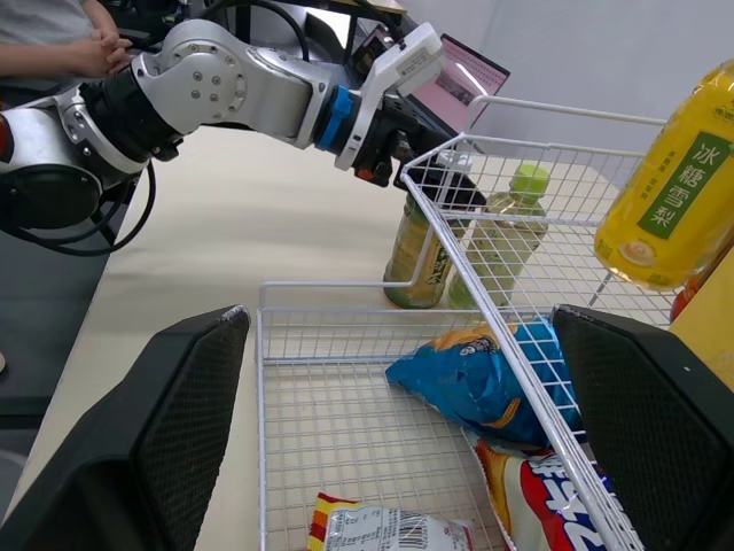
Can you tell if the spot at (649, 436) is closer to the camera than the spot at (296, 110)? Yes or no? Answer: yes
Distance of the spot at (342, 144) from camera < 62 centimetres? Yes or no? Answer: yes
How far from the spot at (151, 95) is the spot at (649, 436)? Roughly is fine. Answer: approx. 32 centimetres
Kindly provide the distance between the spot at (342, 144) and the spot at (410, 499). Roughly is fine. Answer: approx. 25 centimetres
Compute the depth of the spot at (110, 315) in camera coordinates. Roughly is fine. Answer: approx. 36 centimetres
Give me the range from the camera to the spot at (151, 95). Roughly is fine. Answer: approx. 29 centimetres
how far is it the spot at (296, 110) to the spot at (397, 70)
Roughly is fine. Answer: approx. 8 centimetres
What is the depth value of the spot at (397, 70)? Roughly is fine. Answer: approx. 31 centimetres
